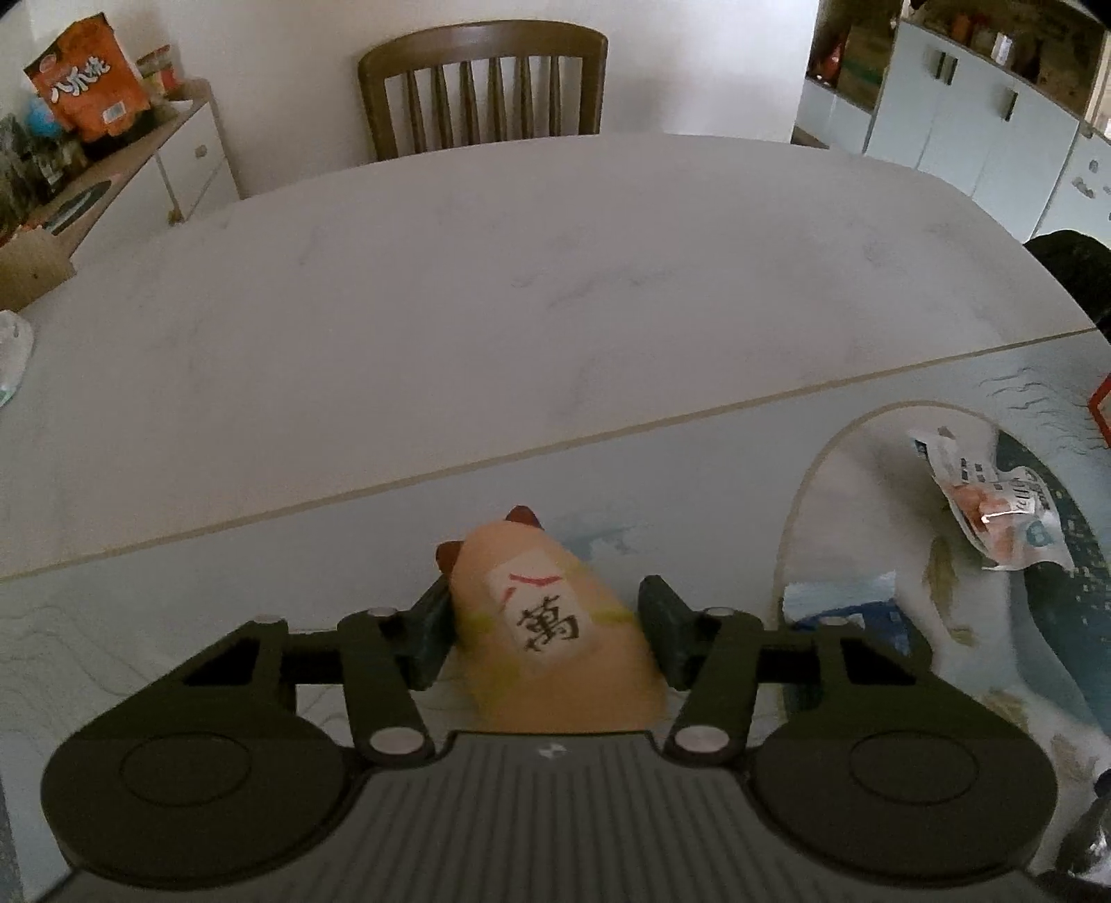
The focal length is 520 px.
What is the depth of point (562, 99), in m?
0.837
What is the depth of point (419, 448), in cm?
20.1
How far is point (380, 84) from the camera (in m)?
0.698
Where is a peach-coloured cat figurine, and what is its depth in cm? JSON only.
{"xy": [553, 653], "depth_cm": 10.5}
